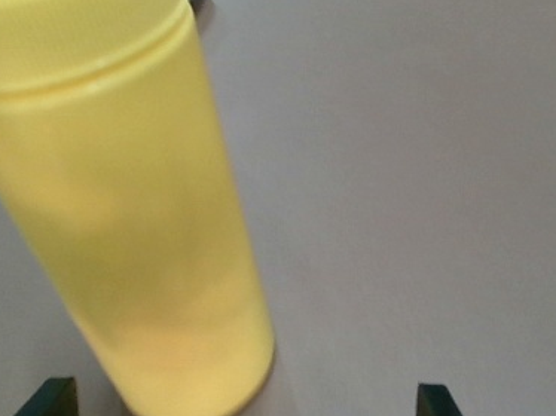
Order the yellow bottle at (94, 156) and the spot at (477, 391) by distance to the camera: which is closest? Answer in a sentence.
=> That would be the yellow bottle at (94, 156).
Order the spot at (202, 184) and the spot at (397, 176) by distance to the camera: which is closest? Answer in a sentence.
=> That would be the spot at (202, 184).
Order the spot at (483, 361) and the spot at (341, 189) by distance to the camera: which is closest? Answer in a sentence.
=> That would be the spot at (483, 361).
